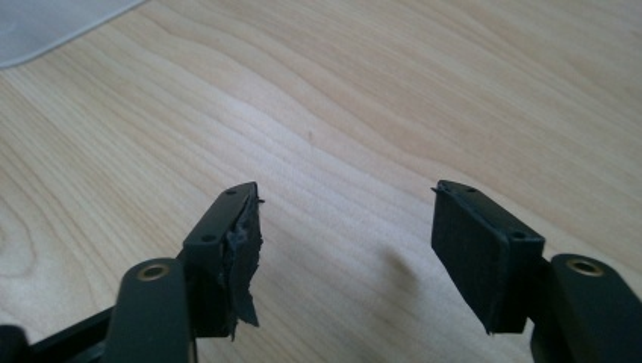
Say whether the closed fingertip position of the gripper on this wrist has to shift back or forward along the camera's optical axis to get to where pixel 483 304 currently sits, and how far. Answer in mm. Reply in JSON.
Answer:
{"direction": "back", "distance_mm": 40}

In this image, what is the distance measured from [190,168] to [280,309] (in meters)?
0.065

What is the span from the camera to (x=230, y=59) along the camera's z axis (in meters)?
0.162

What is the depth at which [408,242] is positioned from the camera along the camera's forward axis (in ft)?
0.400

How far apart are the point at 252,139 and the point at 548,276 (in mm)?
112

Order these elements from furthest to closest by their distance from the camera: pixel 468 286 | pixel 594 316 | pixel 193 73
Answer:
1. pixel 193 73
2. pixel 468 286
3. pixel 594 316

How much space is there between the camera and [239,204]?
0.268 ft

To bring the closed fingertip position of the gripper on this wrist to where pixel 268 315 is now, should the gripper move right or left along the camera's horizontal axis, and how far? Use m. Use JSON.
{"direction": "left", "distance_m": 0.026}

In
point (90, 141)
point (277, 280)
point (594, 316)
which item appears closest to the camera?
point (594, 316)

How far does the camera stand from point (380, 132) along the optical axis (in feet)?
0.479

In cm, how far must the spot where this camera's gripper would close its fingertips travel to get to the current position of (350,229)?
1.6

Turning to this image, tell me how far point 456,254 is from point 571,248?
0.247 feet

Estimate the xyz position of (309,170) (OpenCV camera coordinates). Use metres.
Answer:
(-0.004, -0.005, 0.134)

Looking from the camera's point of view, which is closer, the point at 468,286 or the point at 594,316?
the point at 594,316

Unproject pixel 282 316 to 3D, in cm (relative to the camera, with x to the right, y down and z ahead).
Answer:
(-1.2, 4.4, 10.7)

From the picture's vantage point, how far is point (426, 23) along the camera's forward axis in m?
0.187

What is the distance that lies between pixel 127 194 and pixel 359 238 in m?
0.089

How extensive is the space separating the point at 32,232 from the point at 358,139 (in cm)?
12.6

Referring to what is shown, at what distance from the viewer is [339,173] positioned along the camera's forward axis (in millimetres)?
135

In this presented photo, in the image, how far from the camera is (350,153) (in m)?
0.140

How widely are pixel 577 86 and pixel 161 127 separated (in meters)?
0.205

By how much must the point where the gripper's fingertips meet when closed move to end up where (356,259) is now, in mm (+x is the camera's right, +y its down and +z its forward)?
(4, 21, 5)

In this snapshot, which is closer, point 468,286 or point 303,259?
point 468,286

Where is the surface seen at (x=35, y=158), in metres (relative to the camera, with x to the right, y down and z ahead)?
(-0.112, -0.009, 0.129)

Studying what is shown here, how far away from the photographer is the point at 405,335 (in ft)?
0.350

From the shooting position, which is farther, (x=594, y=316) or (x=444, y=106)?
(x=444, y=106)

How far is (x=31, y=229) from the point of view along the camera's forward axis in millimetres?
115
